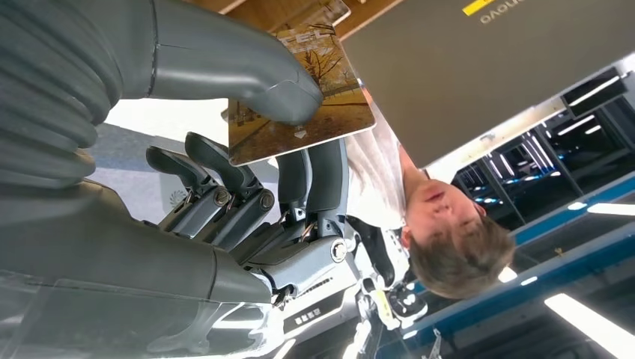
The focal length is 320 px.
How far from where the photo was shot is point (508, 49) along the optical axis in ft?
1.138

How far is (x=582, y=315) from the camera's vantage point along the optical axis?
269.3 centimetres

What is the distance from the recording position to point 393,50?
15.68 inches

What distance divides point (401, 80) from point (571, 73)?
0.547 ft

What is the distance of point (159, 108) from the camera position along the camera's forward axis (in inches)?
17.03

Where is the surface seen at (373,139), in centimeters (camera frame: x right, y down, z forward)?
(12.6, -9.9, 71.8)

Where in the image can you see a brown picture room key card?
[338,113]

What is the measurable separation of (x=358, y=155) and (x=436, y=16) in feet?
1.152

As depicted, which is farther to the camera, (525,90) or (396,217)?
(396,217)

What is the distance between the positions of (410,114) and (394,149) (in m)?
0.374

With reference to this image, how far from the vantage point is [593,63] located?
0.311 m

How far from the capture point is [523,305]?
3485mm

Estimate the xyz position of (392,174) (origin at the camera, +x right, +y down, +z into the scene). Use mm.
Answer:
(170, -20, 719)

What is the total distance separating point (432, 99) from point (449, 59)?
53 mm

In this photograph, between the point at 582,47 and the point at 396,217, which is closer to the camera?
the point at 582,47

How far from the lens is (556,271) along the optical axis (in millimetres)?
3456

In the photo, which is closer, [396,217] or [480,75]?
[480,75]

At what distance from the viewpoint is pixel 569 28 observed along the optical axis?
1.079 feet
